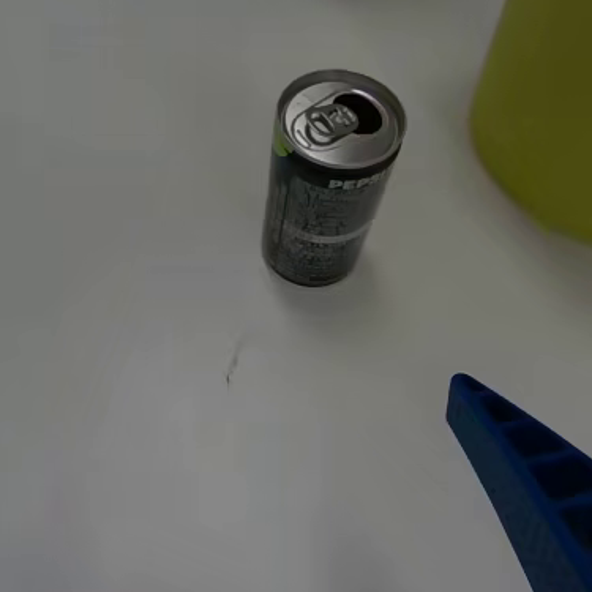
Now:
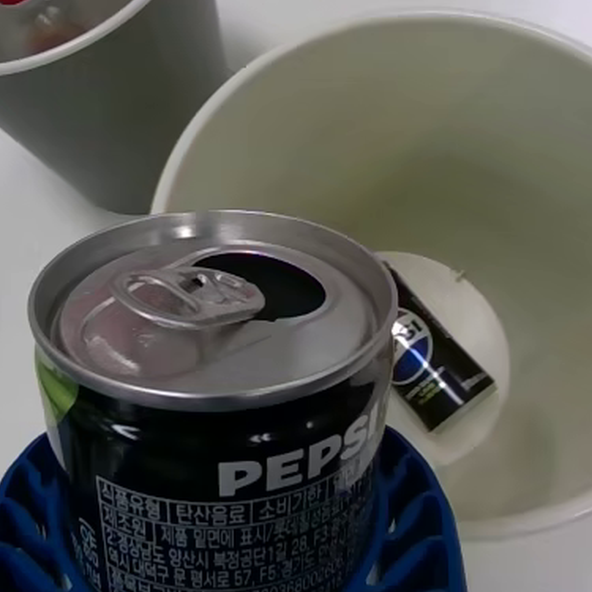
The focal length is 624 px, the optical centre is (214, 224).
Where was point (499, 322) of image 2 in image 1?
out of view
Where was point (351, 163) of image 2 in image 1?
out of view
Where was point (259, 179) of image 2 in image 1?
out of view
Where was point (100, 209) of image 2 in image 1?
out of view
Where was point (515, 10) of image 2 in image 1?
out of view
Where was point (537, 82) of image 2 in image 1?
out of view
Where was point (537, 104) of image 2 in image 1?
out of view
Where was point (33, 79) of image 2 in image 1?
out of view
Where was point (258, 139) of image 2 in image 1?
out of view
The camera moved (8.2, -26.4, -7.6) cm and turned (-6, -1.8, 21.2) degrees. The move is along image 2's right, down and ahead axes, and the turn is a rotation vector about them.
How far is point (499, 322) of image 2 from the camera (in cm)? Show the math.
Same point in image 1: out of view, so can't triangulate
Depth ≈ 41.2 cm
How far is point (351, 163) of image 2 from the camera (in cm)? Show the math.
Same point in image 1: out of view, so can't triangulate
Depth ≈ 35.7 cm
